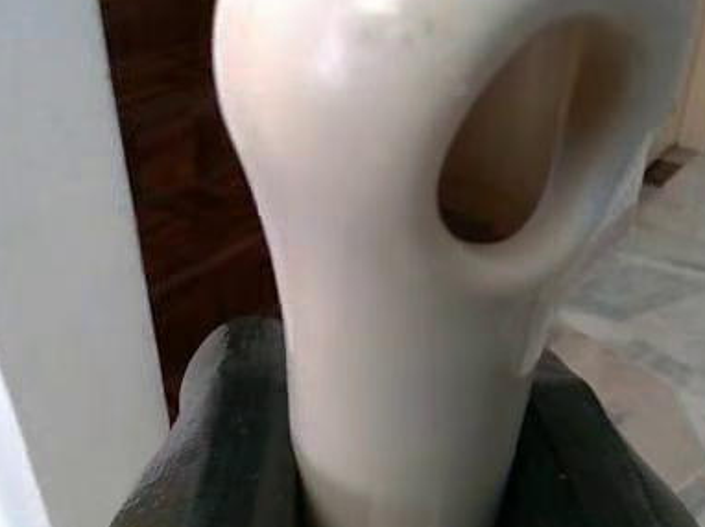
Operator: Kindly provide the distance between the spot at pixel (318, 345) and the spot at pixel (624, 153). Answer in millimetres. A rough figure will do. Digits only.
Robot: 29
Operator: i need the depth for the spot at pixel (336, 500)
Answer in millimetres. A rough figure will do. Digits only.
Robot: 64
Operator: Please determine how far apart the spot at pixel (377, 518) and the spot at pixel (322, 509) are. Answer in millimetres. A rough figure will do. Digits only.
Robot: 5
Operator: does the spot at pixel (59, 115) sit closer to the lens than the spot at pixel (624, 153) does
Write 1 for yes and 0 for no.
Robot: 0
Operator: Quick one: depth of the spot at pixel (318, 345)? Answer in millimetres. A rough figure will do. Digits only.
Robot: 62
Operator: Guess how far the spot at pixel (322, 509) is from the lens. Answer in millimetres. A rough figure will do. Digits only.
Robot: 65
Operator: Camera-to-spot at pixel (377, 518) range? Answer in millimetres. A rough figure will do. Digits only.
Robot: 64
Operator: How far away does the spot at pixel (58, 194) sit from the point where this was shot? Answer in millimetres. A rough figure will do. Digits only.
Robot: 578
